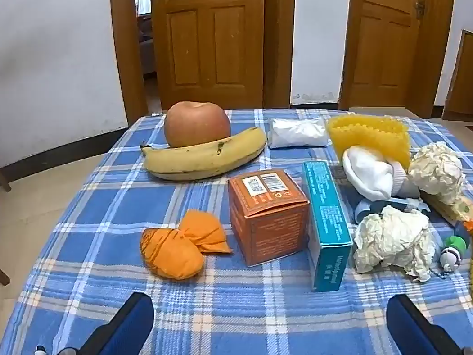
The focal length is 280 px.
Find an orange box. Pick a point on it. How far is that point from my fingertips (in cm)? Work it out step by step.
Where the fingertips would meet: pixel (271, 287), depth ≈ 13.1 cm
Orange box: pixel (269, 207), depth ≈ 17.0 cm
Forward = object depth - fingertip depth = 17.0 - 13.1 = 3.9 cm
Right of the fingertips ≈ -0.1 cm
Down from the fingertips ≈ -4.0 cm
Total distance = √(forward² + right² + down²) = √(3.9² + (-0.1)² + (-4.0)²) = 5.6 cm
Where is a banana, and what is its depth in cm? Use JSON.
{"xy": [213, 158], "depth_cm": 25.9}
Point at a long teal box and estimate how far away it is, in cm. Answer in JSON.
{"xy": [329, 235], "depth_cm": 15.6}
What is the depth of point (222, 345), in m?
0.15
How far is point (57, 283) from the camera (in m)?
0.17
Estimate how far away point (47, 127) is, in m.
1.17
